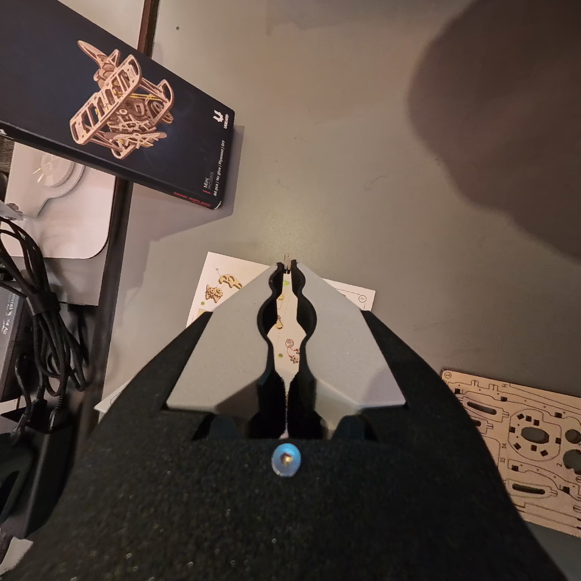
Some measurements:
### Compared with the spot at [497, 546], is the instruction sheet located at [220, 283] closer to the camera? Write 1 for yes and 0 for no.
0

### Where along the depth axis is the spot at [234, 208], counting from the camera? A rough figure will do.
about 244mm

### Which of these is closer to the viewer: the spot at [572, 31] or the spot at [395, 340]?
the spot at [395, 340]

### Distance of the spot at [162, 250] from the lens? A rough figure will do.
about 259mm

